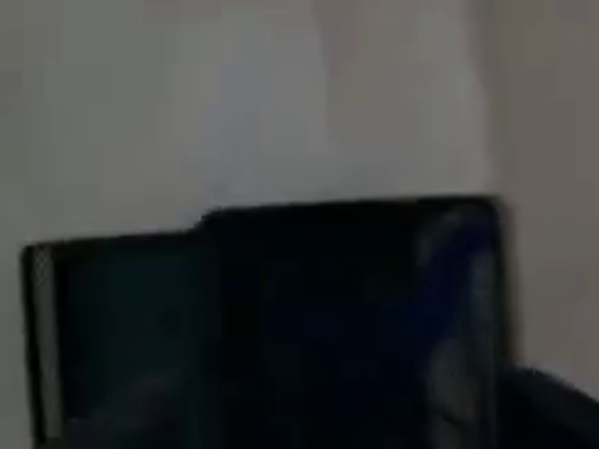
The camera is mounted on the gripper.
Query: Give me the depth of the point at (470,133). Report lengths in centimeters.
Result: Its depth is about 22.7 cm.
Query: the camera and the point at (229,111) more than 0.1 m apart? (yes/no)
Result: yes
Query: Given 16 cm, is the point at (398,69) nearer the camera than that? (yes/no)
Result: no
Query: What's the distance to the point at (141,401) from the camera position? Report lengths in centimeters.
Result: 9.3 cm, roughly.
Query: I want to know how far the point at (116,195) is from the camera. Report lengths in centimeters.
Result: Looks like 22.8 cm.
